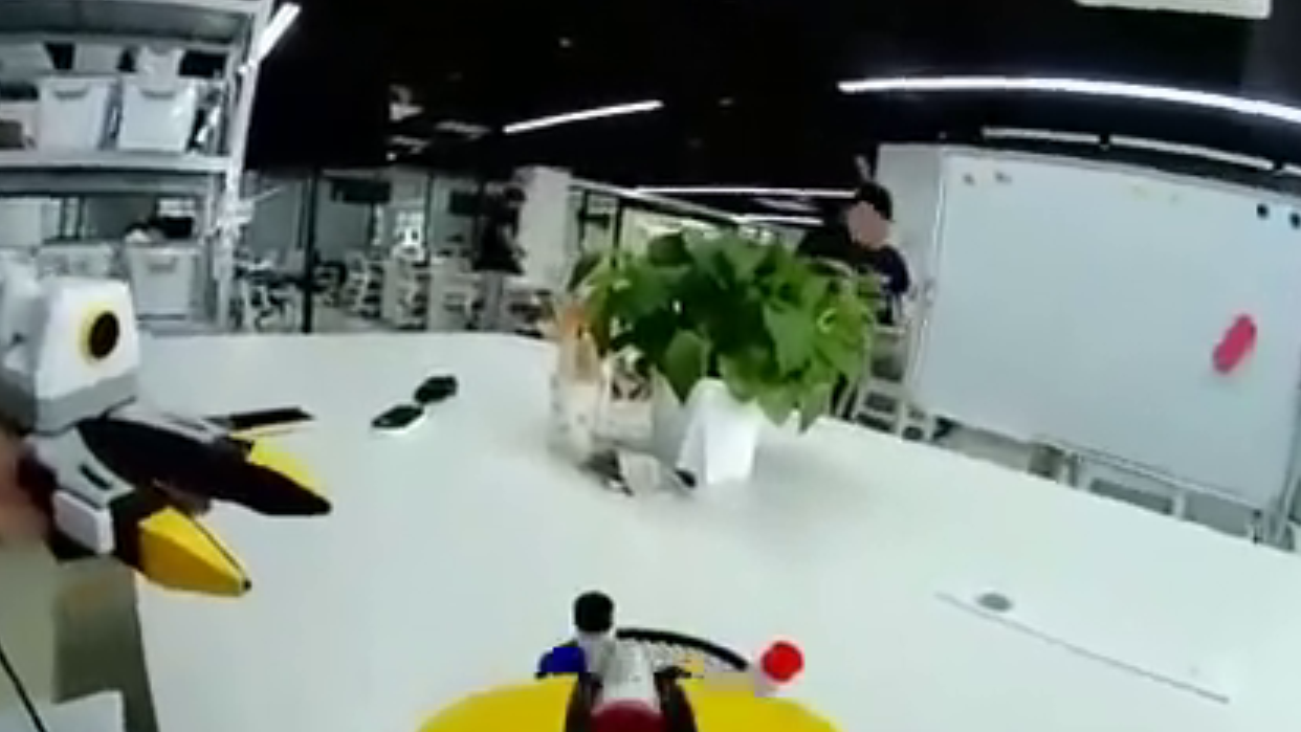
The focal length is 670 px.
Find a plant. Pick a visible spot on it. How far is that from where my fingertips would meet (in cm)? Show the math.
Where the fingertips would meet: pixel (656, 655), depth ≈ 12.8 cm
Plant: pixel (736, 309), depth ≈ 70.8 cm
Forward = object depth - fingertip depth = 70.8 - 12.8 = 58.0 cm
Right of the fingertips ≈ 13.6 cm
Down from the fingertips ≈ -13.7 cm
Straight-line distance = √(forward² + right² + down²) = √(58.0² + 13.6² + (-13.7)²) = 61.1 cm
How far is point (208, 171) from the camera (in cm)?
187.0
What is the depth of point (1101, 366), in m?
1.048
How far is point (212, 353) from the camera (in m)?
1.283
